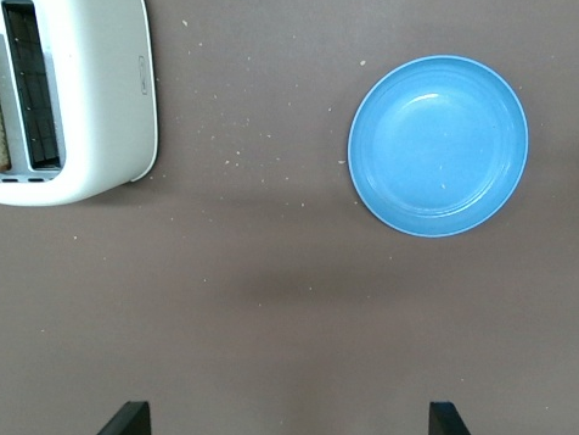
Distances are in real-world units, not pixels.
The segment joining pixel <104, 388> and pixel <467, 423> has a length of 19.8 inches.
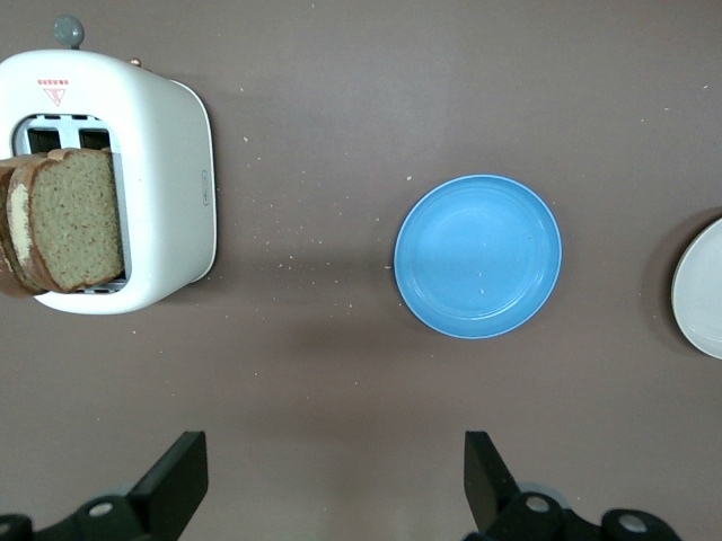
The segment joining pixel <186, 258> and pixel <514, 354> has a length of 16.4 inches.
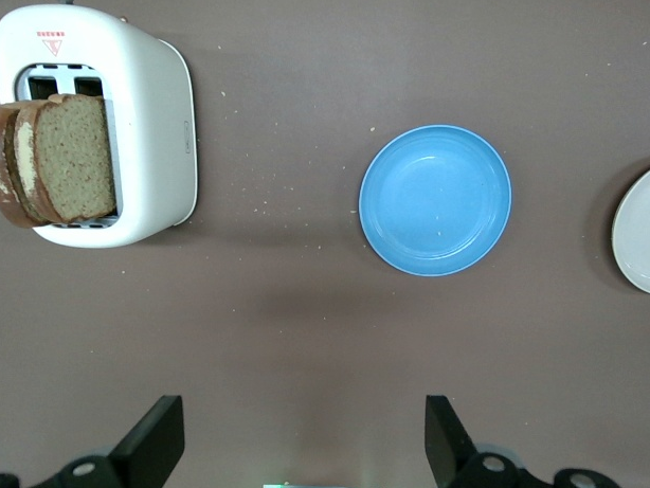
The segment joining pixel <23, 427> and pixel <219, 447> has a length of 12.4 inches.
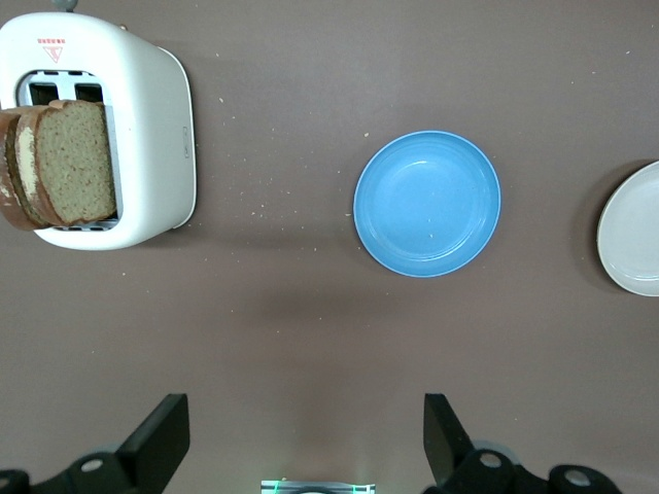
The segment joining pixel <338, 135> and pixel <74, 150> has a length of 12.1 inches.
